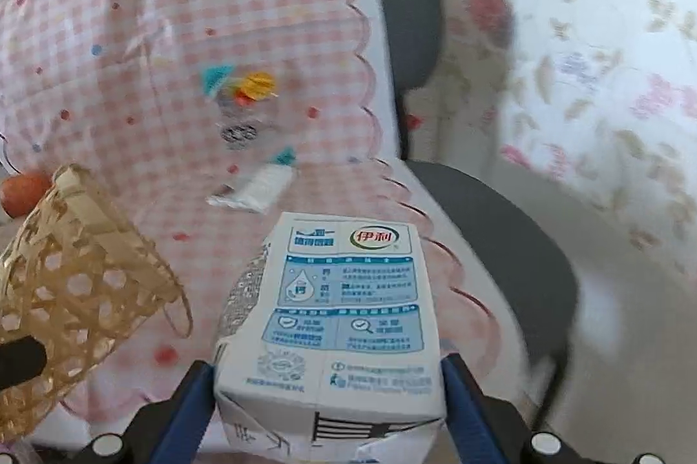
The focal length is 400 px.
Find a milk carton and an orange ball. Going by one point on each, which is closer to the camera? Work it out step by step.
Milk carton: at (326, 379), depth ≈ 10.8 cm
Orange ball: at (21, 192), depth ≈ 42.8 cm
Compare the depths: 10.8 < 42.8
Closer to the camera: milk carton
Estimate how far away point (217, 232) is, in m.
0.36
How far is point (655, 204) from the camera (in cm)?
37.4
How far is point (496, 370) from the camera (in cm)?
23.9
